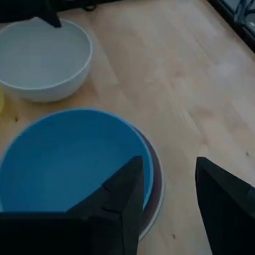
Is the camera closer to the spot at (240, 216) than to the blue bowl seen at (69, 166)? Yes
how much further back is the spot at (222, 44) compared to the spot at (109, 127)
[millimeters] 203 millimeters
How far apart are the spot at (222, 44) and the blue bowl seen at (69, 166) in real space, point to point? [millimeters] 413 millimeters
